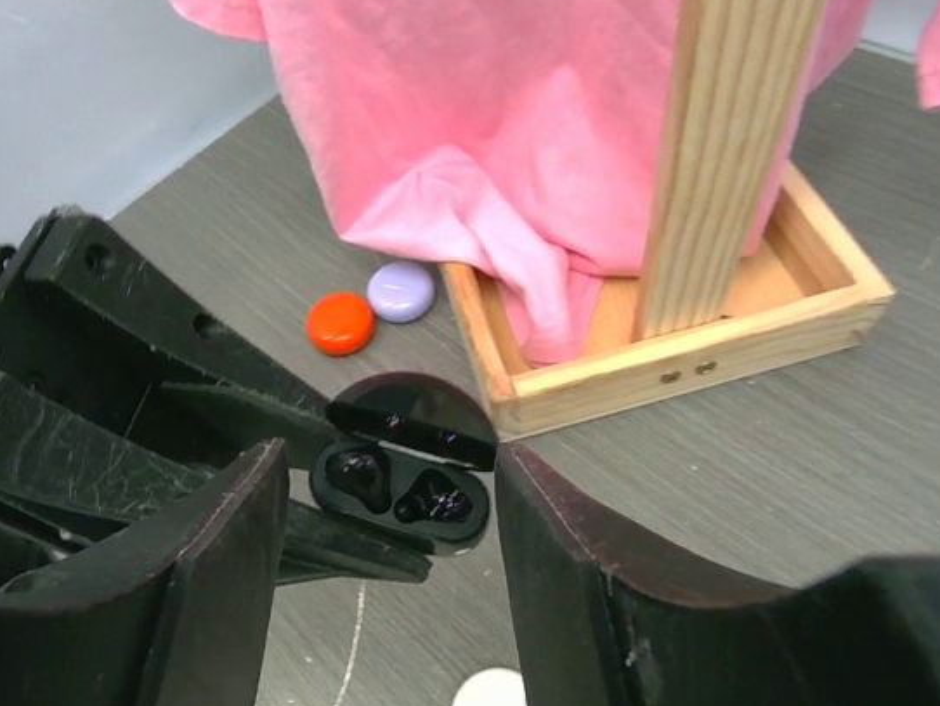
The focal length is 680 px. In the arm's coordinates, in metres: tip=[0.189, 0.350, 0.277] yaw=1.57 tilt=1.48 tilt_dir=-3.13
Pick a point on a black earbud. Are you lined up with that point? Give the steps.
Black earbud: at (358, 472)
Spot straight below the gripper: (413, 509)
Error right in the picture ≈ -0.013 m
Error up in the picture ≈ 0.009 m
Picture right, in the arm's axes = (cos(yaw), sin(yaw)) = (cos(1.57), sin(1.57)) = (0.001, 1.000)
Picture up, in the arm's axes = (-sin(yaw), cos(yaw)) = (-1.000, 0.001)
Move = error right × picture right + error up × picture up = -0.013 × (0.001, 1.000) + 0.009 × (-1.000, 0.001) = (-0.009, -0.013) m
Target = tip + move = (0.189, 0.350) + (-0.009, -0.013) = (0.180, 0.337) m
Length of the move = √((-0.009)² + (-0.013)²) = 0.016 m
Lined up (within 0.02 m)? 0.016 < 0.02, so yes
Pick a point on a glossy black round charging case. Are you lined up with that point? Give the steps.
Glossy black round charging case: at (418, 436)
Spot straight below the gripper: (413, 509)
Error right in the picture ≈ 0.003 m
Error up in the picture ≈ 0.016 m
Picture right, in the arm's axes = (cos(yaw), sin(yaw)) = (cos(1.57), sin(1.57)) = (0.001, 1.000)
Picture up, in the arm's axes = (-sin(yaw), cos(yaw)) = (-1.000, 0.001)
Move = error right × picture right + error up × picture up = 0.003 × (0.001, 1.000) + 0.016 × (-1.000, 0.001) = (-0.016, 0.003) m
Target = tip + move = (0.189, 0.350) + (-0.016, 0.003) = (0.173, 0.353) m
Length of the move = √((-0.016)² + 0.003²) = 0.016 m
Lined up (within 0.02 m)? 0.016 < 0.02, so yes
